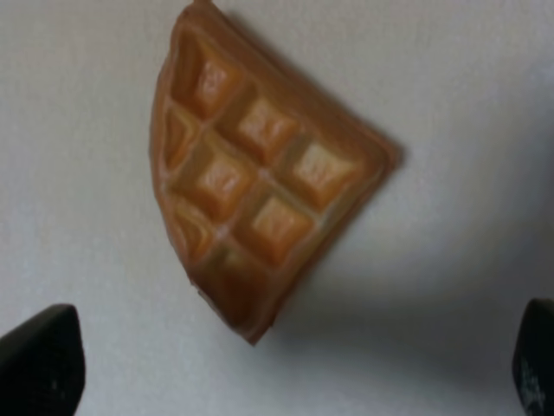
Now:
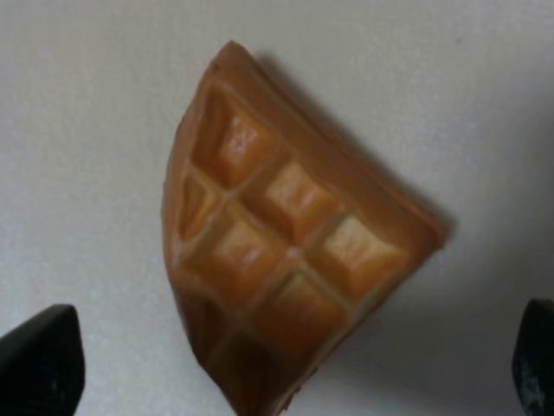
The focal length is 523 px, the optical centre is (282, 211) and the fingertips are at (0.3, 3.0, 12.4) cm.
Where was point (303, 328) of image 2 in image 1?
[279, 242]
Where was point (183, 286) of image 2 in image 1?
[171, 206]
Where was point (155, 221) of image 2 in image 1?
[145, 160]
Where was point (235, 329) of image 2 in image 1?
[218, 241]
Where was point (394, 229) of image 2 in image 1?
[349, 145]
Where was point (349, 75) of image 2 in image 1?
[306, 27]
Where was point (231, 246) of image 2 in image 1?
[212, 177]
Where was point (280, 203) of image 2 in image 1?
[252, 137]
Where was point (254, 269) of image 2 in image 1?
[233, 194]
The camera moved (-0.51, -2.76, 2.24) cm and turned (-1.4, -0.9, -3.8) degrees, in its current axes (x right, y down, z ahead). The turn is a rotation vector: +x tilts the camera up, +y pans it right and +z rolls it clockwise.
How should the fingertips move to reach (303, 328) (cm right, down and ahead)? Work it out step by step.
Same point in image 1: (279, 242)
Lens distortion: small
With the camera's turn undone = (279, 242) rotated by (1.4, 0.9, 3.8) degrees = (286, 229)
Parallax in y = 229 - 328 = -99 px
Pixels from centre = 229 - 211 = 18 px
Depth = (focal length * move down - pixels from centre * move ahead) / parallax = (523 * (-2.76) - 18 * 2.24) / (-99) = (-1443.48 - 40.32) / (-99) = -1483.8 / (-99) = 15.0 cm
Right of the camera = (x - centre x) * depth / focal length = (303 - 282) * 15.0 / 523 = 0.6 cm
Down from the camera = (y - centre y) * depth / focal length = (328 - 211) * 15.0 / 523 = 3.4 cm
Offset = (right, down, depth) - fingertips = (0.6, 3.4, 15.0) - (0.3, 3.0, 12.4) = (0.3, 0.4, 2.6) cm
Would the fingertips close on that exact spot? no
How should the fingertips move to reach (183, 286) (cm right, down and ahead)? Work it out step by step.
Same point in image 1: (171, 206)
Lens distortion: small
With the camera's turn undone = (171, 206) rotated by (1.4, 0.9, 3.8) degrees = (180, 186)
Parallax in y = 186 - 286 = -100 px
Pixels from centre = 186 - 211 = -25 px
Depth = (focal length * move down - pixels from centre * move ahead) / parallax = (523 * (-2.76) - (-25) * 2.24) / (-100) = (-1443.48 - (-56)) / (-100) = -1387.48 / (-100) = 13.9 cm
Right of the camera = (x - centre x) * depth / focal length = (183 - 282) * 13.9 / 523 = -2.6 cm
Down from the camera = (y - centre y) * depth / focal length = (286 - 211) * 13.9 / 523 = 2.0 cm
Offset = (right, down, depth) - fingertips = (-2.6, 2.0, 13.9) - (0.3, 3.0, 12.4) = (-2.9, -1.0, 1.5) cm
Would the fingertips close on that exact spot? no
